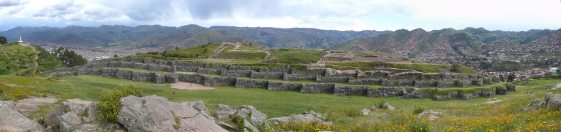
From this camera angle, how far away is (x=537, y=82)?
53.4m

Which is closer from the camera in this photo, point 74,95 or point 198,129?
point 198,129

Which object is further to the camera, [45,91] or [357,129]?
[45,91]

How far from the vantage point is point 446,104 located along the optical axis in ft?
92.4

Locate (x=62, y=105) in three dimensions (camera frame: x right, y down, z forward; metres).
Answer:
(-7.33, 1.32, 10.38)

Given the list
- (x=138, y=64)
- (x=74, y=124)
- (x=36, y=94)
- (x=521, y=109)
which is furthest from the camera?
(x=138, y=64)

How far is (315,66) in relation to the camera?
60906mm

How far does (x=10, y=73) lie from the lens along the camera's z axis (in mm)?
69688

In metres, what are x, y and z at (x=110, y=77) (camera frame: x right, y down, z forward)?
(-23.52, 1.59, 42.59)

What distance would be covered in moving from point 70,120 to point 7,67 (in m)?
87.1

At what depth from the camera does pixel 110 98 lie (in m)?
10.1

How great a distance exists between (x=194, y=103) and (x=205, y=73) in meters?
31.1

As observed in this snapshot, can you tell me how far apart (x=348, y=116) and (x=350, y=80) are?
20.4 meters

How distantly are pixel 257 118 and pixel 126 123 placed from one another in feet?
19.1

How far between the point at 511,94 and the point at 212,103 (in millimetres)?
34549

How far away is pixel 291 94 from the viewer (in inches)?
1359

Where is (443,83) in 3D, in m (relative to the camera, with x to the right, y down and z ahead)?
(19.48, 2.07, 36.94)

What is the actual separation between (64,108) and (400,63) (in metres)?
64.6

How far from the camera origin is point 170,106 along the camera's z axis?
37.3 feet

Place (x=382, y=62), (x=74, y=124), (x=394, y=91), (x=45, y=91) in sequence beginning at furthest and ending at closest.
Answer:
(x=382, y=62), (x=394, y=91), (x=45, y=91), (x=74, y=124)

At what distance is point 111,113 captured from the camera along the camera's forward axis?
990cm

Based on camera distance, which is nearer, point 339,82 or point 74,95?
point 74,95

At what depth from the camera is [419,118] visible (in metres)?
16.3
